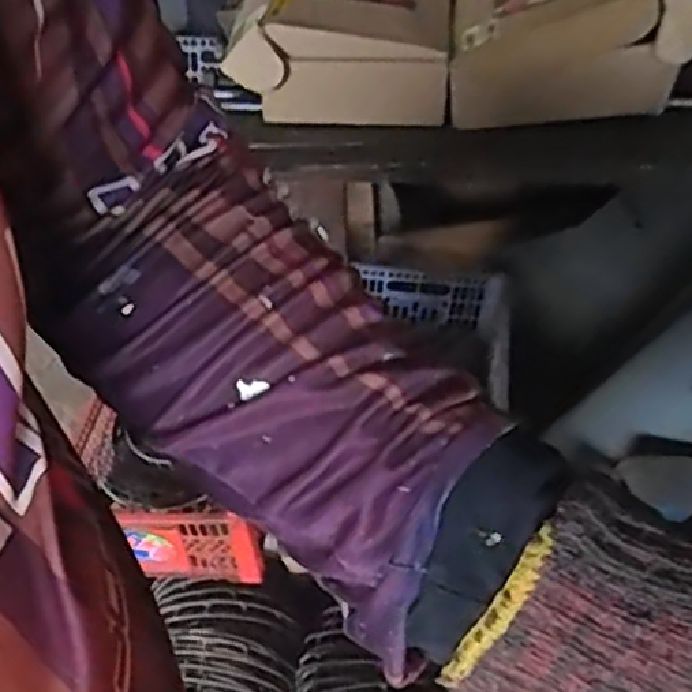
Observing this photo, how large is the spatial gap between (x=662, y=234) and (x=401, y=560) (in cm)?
161.7

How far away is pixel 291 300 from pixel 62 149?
0.270 feet

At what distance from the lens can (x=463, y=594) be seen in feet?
0.732

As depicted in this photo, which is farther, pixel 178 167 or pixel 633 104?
pixel 633 104

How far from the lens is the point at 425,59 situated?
3.201 feet

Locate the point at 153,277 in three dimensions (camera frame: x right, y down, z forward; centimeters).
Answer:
(-6.4, -2.2, 28.1)

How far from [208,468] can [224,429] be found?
16mm

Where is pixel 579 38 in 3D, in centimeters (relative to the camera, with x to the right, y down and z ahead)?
(25.4, -33.5, 102.2)

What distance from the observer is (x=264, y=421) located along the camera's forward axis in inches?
10.33

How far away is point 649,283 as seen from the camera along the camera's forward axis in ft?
5.915

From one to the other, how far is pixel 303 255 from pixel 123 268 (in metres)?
0.060

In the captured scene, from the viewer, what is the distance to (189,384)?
27.2 cm

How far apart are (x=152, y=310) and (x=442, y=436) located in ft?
0.343

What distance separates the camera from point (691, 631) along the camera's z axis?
20.2 centimetres

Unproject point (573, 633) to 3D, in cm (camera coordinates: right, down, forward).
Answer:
(5.5, 7.1, 20.9)

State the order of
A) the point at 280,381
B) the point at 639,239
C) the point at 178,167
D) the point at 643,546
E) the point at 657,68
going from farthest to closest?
1. the point at 639,239
2. the point at 657,68
3. the point at 178,167
4. the point at 280,381
5. the point at 643,546

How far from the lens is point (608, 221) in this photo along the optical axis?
1.821 metres

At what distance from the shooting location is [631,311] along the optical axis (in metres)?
1.871

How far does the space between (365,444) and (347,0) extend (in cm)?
90.7

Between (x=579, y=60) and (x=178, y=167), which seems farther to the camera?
(x=579, y=60)

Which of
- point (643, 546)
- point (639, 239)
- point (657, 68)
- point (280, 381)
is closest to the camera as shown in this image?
point (643, 546)

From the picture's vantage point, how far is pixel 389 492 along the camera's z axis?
0.778 feet

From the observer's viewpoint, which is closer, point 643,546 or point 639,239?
point 643,546
